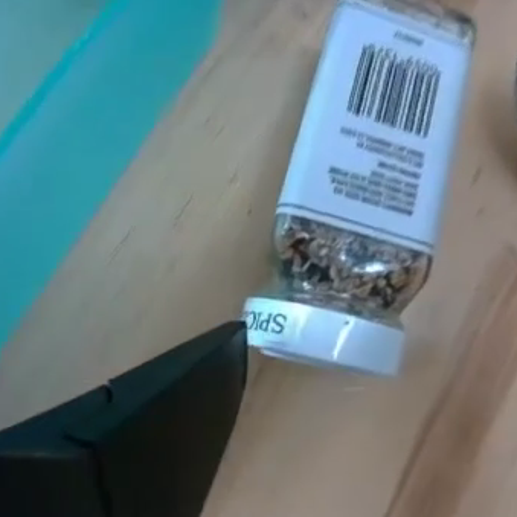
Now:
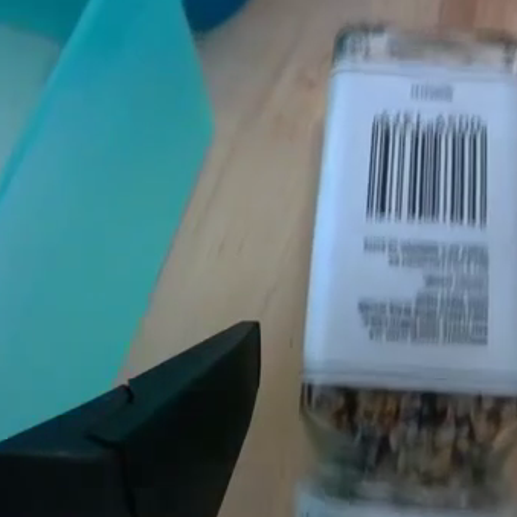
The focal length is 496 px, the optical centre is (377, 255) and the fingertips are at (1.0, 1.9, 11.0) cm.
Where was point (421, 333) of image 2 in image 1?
[369, 197]
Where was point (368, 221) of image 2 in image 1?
[346, 114]
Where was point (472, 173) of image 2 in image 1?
[424, 101]
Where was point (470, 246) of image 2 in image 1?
[413, 149]
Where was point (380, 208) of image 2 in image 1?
[357, 108]
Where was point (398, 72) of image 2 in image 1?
[387, 17]
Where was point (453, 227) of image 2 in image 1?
[404, 134]
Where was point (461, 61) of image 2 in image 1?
[431, 23]
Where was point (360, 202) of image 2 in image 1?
[343, 100]
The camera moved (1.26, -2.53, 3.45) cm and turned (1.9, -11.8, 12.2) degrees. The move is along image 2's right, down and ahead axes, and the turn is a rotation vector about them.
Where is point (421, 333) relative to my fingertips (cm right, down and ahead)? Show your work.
Match in image 1: (369, 197)
Lens distortion: small
Without the rotation = (369, 197) rotated by (-1.9, 11.8, -12.2) degrees = (461, 205)
Parallax in y = 205 - 333 = -128 px
Pixels from centre = 205 - 255 = -50 px
Depth = (focal length · move down - pixels from centre · move ahead) / parallax = (496 · (-2.53) - (-50) · 3.45) / (-128) = (-1254.88 - (-172.5)) / (-128) = -1082.38 / (-128) = 8.5 cm
Right of the camera = (x - centre x) · depth / focal length = (421 - 377) · 8.5 / 496 = 0.8 cm
Down from the camera = (y - centre y) · depth / focal length = (333 - 255) · 8.5 / 496 = 1.3 cm
From the fingertips = (right, down, depth) - fingertips = (0.8, 1.3, 8.5) - (1.0, 1.9, 11.0) = (-0.2, -0.6, -2.5) cm
Would the fingertips close on that exact spot? maybe
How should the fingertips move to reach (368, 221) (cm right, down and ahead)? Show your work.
Match in image 1: (346, 114)
Lens distortion: small
Without the rotation = (346, 114) rotated by (-1.9, 11.8, -12.2) degrees = (420, 130)
Parallax in y = 130 - 221 = -91 px
Pixels from centre = 130 - 255 = -125 px
Depth = (focal length · move down - pixels from centre · move ahead) / parallax = (496 · (-2.53) - (-125) · 3.45) / (-91) = (-1254.88 - (-431.25)) / (-91) = -823.63 / (-91) = 9.1 cm
Right of the camera = (x - centre x) · depth / focal length = (368 - 377) · 9.1 / 496 = -0.2 cm
Down from the camera = (y - centre y) · depth / focal length = (221 - 255) · 9.1 / 496 = -0.6 cm
From the fingertips = (right, down, depth) - fingertips = (-0.2, -0.6, 9.1) - (1.0, 1.9, 11.0) = (-1.2, -2.5, -1.9) cm
Would the fingertips close on that exact spot? no
